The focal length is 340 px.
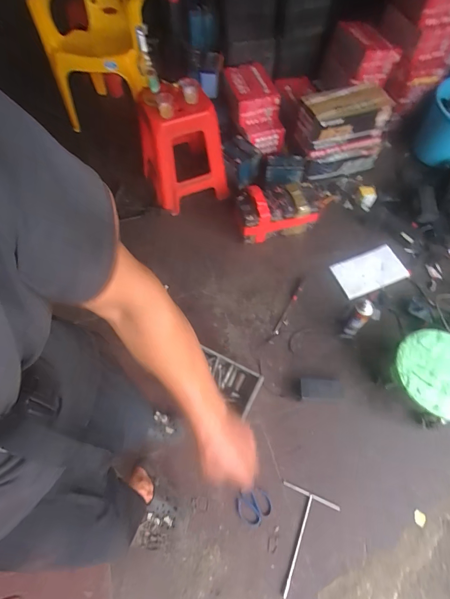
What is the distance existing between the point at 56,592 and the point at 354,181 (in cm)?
206.9

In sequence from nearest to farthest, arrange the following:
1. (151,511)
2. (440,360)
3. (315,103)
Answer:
(151,511)
(440,360)
(315,103)

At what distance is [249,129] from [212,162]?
40.8cm

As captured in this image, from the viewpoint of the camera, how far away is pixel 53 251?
0.243 meters

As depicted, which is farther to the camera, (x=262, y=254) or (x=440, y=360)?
(x=262, y=254)

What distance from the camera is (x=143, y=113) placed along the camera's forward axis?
4.605 feet

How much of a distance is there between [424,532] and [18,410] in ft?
4.232

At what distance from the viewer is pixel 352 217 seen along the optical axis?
1695 mm

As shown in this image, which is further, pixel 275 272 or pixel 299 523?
pixel 275 272

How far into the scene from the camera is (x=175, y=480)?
3.806 feet

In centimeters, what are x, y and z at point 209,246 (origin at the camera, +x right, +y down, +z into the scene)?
(-7.2, -25.2, 158.7)

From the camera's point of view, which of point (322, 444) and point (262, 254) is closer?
point (322, 444)

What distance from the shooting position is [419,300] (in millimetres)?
1452

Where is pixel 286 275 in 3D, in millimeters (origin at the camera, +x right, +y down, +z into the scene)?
(278, -108, 1537)

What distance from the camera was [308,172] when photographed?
170.1 centimetres

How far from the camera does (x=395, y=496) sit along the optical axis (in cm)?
110.9

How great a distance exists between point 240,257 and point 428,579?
4.273 ft

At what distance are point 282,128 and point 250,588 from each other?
1.905 m

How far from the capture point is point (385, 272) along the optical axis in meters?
1.479

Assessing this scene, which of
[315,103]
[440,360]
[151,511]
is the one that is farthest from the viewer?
[315,103]

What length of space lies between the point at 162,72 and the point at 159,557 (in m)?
2.219

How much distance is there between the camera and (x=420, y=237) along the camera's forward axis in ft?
5.148

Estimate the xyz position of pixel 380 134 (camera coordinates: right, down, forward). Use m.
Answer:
(0.740, -0.784, 1.604)
